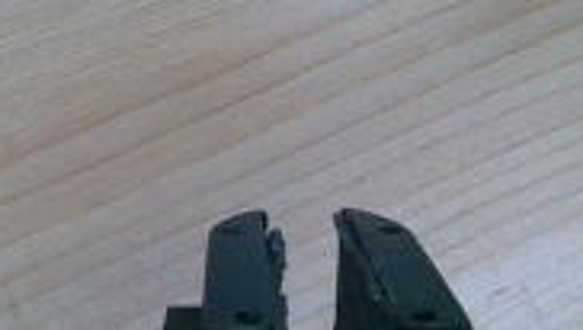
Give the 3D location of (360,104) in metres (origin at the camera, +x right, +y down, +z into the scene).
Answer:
(0.017, -0.015, 0.178)

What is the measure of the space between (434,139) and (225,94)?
53 millimetres

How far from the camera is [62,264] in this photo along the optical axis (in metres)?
0.15

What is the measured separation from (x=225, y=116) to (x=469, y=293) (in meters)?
0.07

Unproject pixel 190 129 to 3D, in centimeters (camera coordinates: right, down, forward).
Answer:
(-2.5, -0.9, 17.4)

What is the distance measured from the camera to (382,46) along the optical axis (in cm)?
18.8

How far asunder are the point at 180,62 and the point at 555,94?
0.10 meters

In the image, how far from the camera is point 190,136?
17.2 centimetres

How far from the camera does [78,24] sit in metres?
0.19

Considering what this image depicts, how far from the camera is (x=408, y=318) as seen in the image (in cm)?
7.8

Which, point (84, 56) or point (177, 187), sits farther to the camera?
point (84, 56)

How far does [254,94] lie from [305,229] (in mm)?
41

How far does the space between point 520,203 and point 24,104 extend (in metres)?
0.12

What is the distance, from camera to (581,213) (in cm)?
16.2

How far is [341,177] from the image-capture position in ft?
0.55

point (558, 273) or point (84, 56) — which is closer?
point (558, 273)

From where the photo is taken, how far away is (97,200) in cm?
16.2

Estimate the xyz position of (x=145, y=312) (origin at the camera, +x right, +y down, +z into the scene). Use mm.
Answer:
(-32, 32, 147)

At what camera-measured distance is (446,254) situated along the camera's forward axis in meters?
0.16

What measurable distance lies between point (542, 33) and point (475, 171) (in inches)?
1.88
